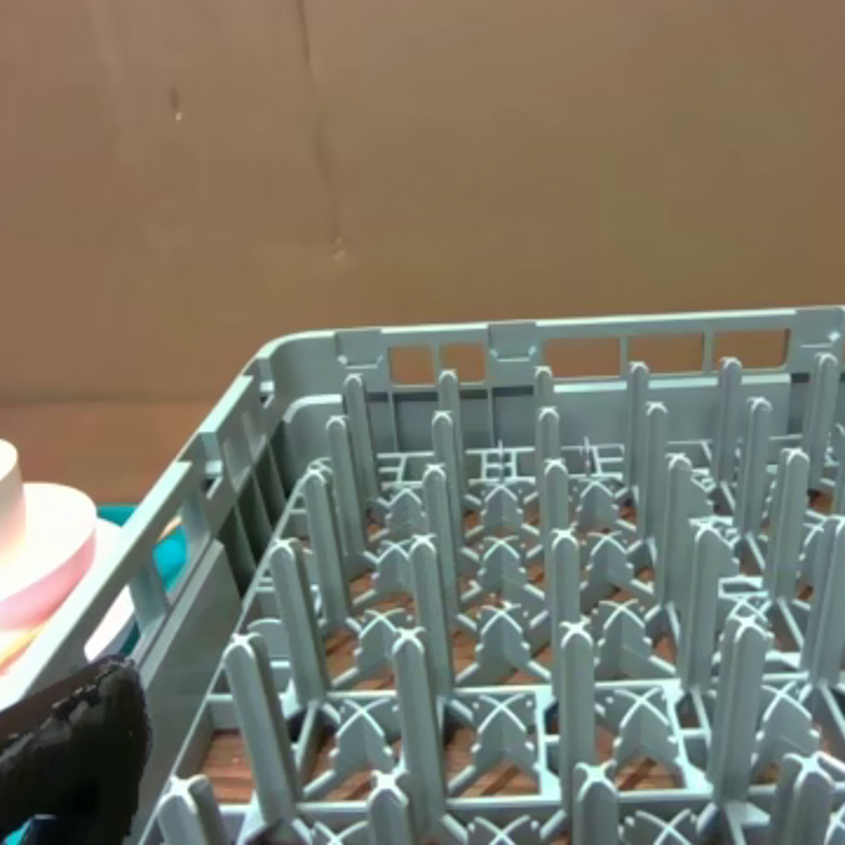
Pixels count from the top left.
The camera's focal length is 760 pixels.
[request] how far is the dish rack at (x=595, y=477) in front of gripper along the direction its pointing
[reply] ~33.9 cm
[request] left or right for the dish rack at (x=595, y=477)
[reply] right
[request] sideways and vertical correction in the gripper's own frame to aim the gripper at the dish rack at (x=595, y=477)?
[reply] right: 5.1 cm, down: 15.5 cm
